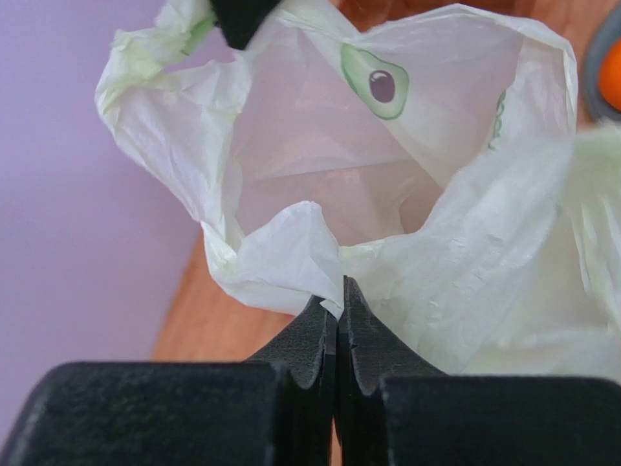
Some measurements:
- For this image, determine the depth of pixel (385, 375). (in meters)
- About 0.071 meters.
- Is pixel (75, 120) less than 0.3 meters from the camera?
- No
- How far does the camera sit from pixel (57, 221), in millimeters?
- It's roughly 568 millimeters from the lens.
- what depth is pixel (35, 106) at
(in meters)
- Around 0.511 meters.
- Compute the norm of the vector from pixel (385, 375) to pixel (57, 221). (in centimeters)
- Around 60.3 centimeters.
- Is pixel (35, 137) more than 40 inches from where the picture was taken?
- No
